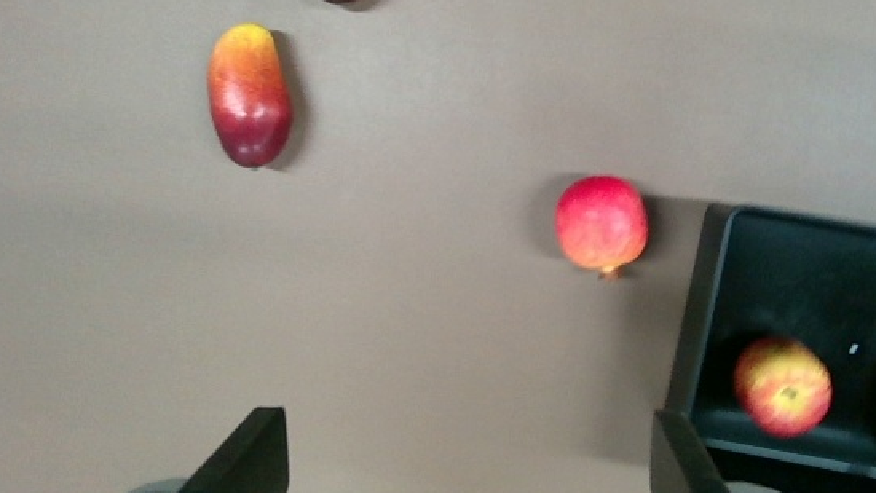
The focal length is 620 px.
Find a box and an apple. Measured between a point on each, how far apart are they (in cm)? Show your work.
Box: at (844, 287), depth ≈ 53.5 cm
Apple: at (781, 380), depth ≈ 48.9 cm
Gap across the image ≈ 10.2 cm
Depth gap = 53.5 − 48.9 = 4.6 cm
Straight-line distance = √(gap across the image² + depth gap²) = √(10.2² + 4.6²) = 11.2 cm
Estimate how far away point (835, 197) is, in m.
0.53
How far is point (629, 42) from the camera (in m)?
0.53
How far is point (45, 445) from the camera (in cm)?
63.2
